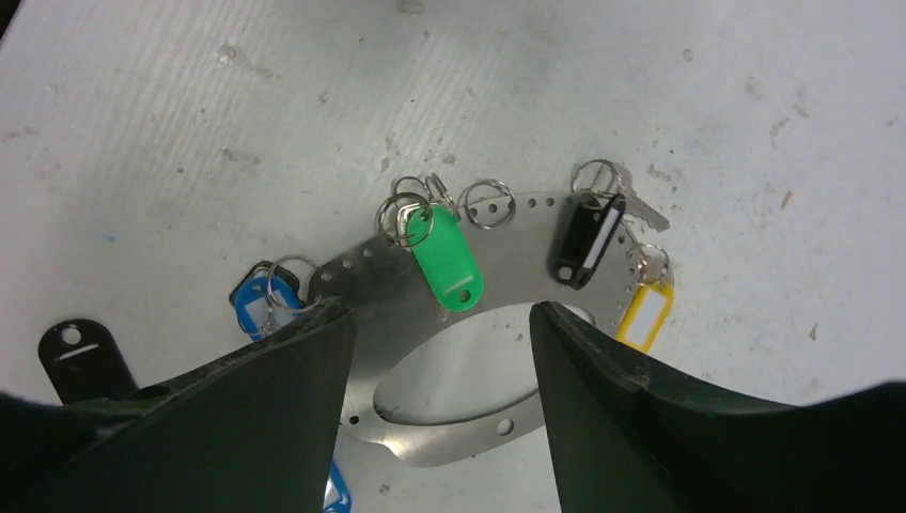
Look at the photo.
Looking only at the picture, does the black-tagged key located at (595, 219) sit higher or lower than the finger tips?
higher
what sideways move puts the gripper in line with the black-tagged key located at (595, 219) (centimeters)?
right: 7.1cm
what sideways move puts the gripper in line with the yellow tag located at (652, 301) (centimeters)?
right: 11.1cm
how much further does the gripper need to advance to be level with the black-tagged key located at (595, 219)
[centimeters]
~7.0cm
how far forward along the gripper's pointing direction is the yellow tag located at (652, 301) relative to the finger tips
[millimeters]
~57mm
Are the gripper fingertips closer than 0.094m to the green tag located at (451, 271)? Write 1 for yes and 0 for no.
1
